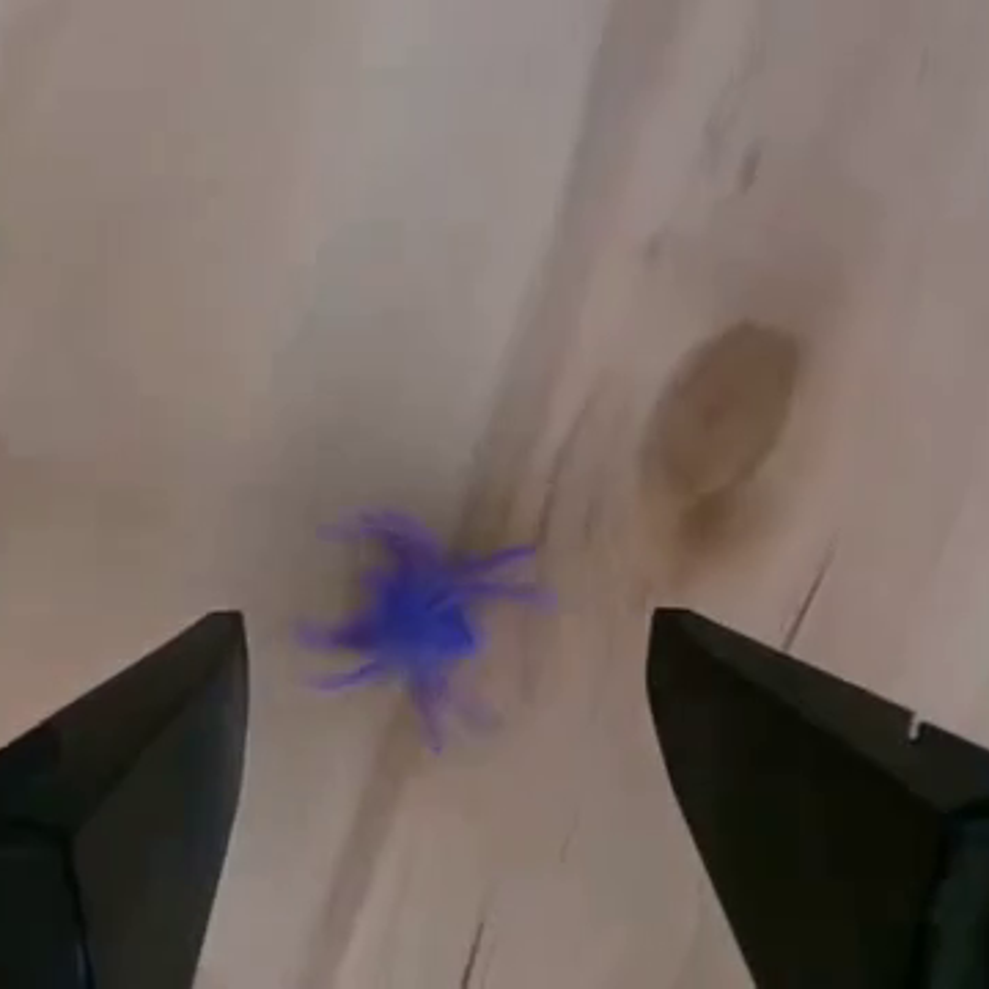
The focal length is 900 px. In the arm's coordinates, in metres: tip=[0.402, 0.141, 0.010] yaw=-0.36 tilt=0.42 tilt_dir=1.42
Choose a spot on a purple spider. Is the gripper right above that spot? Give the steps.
Purple spider: pixel (410, 630)
Where the gripper would land: (462, 632)
Error right in the picture ≈ -0.008 m
Error up in the picture ≈ 0.000 m
Picture right, in the arm's axes = (cos(yaw), sin(yaw)) = (cos(-0.36), sin(-0.36)) = (0.936, -0.352)
Picture up, in the arm's axes = (-sin(yaw), cos(yaw)) = (0.352, 0.936)
Move = error right × picture right + error up × picture up = -0.008 × (0.936, -0.352) + 0.000 × (0.352, 0.936) = (-0.007, 0.003) m
New position = tip + move = (0.402, 0.141) + (-0.007, 0.003) = (0.395, 0.144) m
Length of the move = √((-0.007)² + 0.003²) = 0.008 m
Lined up (within 0.02 m)? 0.008 < 0.02, so yes
